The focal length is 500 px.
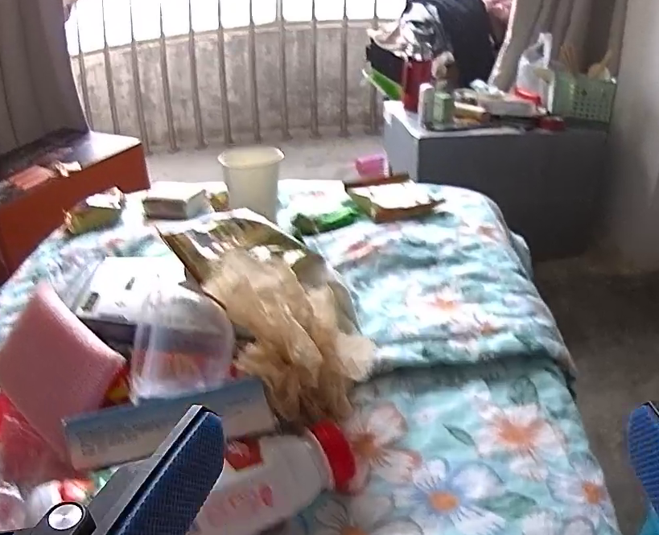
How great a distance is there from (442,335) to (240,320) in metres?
0.161

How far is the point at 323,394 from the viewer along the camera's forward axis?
11.79 inches

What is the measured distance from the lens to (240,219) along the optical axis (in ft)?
1.263

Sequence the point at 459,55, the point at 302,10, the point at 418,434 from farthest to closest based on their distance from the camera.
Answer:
the point at 302,10
the point at 459,55
the point at 418,434

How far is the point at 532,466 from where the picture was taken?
0.268 meters

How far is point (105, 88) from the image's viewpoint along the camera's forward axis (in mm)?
2253

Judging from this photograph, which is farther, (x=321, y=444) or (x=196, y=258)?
(x=196, y=258)

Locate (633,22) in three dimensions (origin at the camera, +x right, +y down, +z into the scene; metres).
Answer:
(0.839, -0.728, 1.106)

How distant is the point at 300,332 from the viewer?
0.906 feet

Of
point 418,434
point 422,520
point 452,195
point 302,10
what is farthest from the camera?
point 302,10

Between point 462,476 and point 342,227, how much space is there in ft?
1.009

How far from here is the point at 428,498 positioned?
26.6 cm

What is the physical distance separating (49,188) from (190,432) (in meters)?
1.091

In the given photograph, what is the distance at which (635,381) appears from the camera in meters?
0.864

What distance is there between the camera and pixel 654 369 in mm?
878

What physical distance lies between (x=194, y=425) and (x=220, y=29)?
2.400m

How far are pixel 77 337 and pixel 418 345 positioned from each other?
247 millimetres

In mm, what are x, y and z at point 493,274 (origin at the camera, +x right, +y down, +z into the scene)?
(146, 6, 426)

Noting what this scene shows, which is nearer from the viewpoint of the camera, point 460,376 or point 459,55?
point 460,376

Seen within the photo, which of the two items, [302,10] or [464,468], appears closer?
[464,468]

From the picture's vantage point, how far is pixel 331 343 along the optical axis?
299 millimetres

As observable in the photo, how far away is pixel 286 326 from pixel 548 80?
1206 mm

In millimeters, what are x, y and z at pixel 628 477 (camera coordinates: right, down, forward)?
(506, 375, 695)
